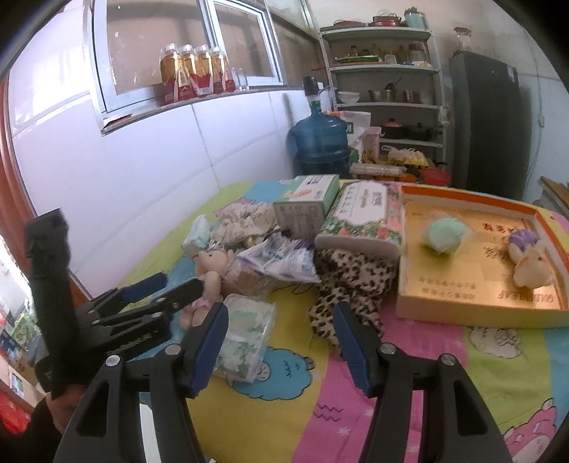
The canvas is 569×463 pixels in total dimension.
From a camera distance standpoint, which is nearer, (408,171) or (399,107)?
(408,171)

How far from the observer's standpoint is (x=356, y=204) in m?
0.230

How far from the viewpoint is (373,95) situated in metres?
1.464

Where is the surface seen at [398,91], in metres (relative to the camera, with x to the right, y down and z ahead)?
(1.093, -1.484, 1.443)

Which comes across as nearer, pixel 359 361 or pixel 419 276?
pixel 359 361

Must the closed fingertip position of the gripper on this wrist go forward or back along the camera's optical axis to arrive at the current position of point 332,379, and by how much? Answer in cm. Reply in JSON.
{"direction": "forward", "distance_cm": 1.9}

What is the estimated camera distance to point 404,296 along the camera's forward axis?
154mm

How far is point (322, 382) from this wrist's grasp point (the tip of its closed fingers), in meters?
0.079

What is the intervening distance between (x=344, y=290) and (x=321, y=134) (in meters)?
0.902

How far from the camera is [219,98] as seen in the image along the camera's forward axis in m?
0.524

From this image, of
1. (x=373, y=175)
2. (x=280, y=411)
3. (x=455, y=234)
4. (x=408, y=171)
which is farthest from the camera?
(x=408, y=171)

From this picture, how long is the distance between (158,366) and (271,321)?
0.421 ft

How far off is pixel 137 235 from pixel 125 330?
345mm

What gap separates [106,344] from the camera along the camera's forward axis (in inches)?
3.67

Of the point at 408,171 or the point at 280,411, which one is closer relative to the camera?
the point at 280,411

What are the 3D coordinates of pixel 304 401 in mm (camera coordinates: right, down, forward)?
(17, 118, 138)

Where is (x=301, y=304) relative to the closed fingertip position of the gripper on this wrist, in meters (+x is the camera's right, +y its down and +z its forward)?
(0.018, 0.020, 0.088)

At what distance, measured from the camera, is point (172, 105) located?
39.4 cm

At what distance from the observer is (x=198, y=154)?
1.661 feet

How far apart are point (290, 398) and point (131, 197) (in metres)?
0.439

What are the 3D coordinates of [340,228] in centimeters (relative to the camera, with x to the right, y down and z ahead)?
(5.6, -2.0, 20.6)

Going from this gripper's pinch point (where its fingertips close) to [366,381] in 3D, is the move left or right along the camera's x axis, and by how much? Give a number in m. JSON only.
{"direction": "right", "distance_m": 0.029}

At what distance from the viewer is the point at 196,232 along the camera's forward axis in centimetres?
28.3

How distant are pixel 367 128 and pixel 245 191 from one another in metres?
1.062

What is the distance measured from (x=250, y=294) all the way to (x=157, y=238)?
1.083ft

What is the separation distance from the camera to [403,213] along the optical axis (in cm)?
28.9

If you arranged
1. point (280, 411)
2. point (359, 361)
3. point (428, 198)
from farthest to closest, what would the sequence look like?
1. point (428, 198)
2. point (280, 411)
3. point (359, 361)
